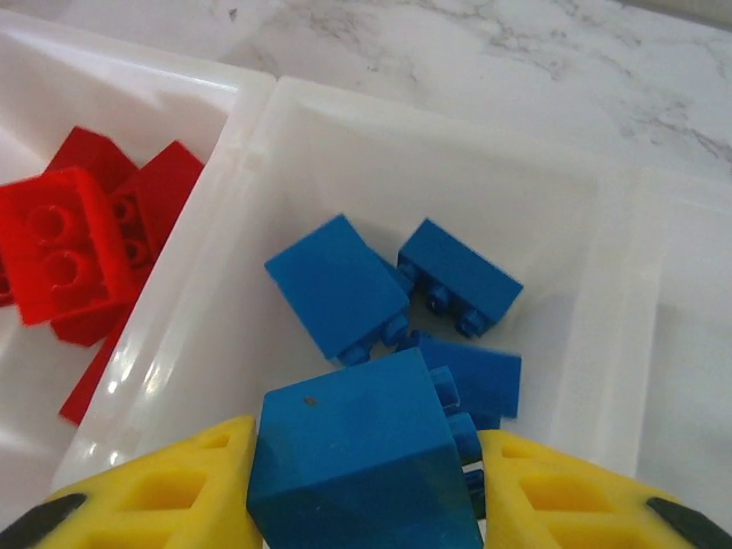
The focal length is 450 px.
1. narrower than 20 millimetres, the blue brick at (332, 277)?
Options: No | Yes
No
2. In the actual world, the blue brick at (332, 277) is how far from the blue lego at (357, 469)?
Options: 133 millimetres | 76 millimetres
76 millimetres
3. I want to know how far the blue brick at (332, 277) is from the camera.
Options: 144 millimetres | 79 millimetres | 262 millimetres
144 millimetres
